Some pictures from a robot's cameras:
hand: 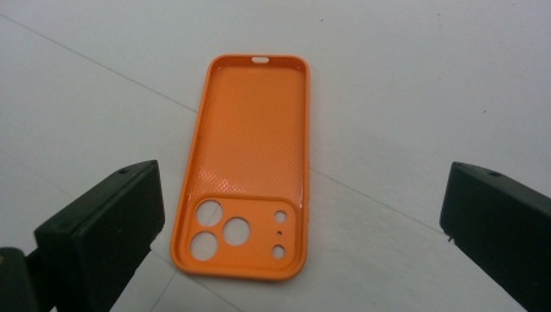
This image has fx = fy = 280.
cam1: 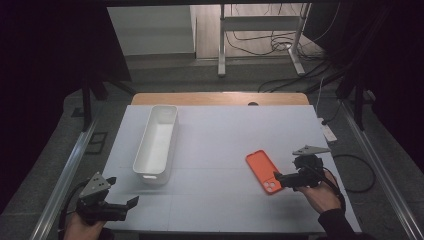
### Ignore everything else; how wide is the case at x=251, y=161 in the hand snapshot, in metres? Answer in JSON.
{"answer_m": 0.078}

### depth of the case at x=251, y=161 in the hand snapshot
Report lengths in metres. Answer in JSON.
{"answer_m": 0.187}

